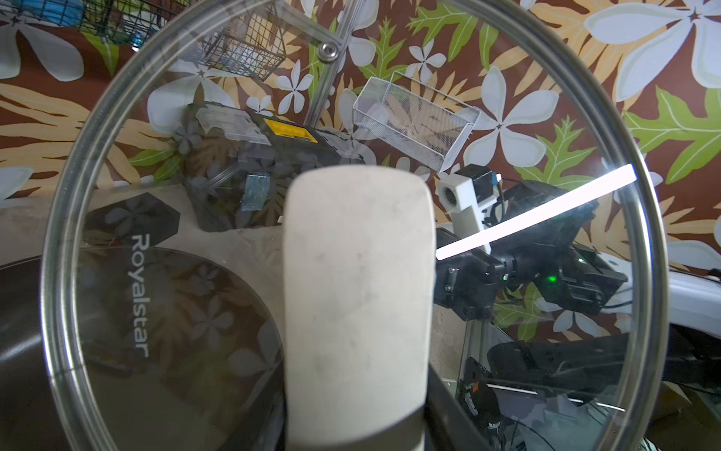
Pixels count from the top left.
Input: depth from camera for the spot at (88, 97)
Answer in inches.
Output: 15.8
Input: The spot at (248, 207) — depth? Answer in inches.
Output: 19.3
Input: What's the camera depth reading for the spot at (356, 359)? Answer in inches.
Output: 2.6
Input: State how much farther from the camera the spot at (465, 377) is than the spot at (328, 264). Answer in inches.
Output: 18.4
